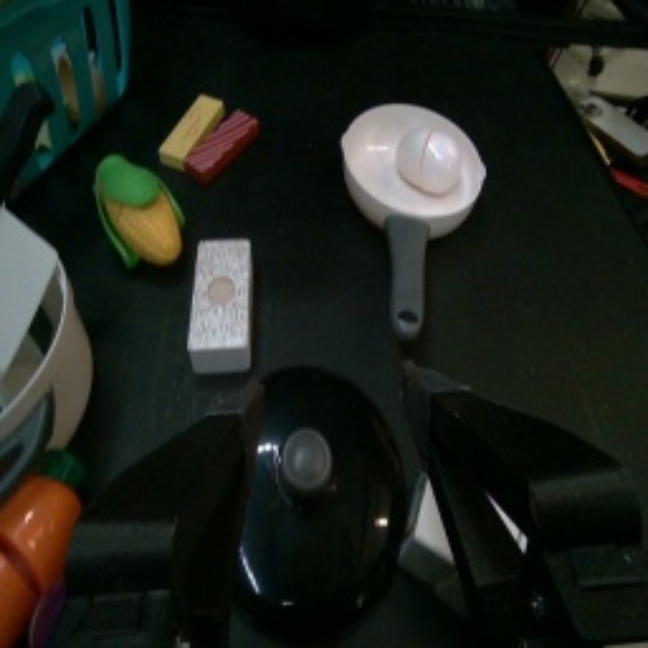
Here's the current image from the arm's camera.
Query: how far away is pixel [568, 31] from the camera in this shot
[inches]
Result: It's about 21.6 inches away.
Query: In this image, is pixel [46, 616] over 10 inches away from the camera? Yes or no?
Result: no
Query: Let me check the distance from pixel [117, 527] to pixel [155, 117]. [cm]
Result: 38.1 centimeters or so.
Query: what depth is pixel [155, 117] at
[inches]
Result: 15.0 inches or so.
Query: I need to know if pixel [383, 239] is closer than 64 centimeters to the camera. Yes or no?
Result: yes
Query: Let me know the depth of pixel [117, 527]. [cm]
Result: That's 7.0 centimeters.
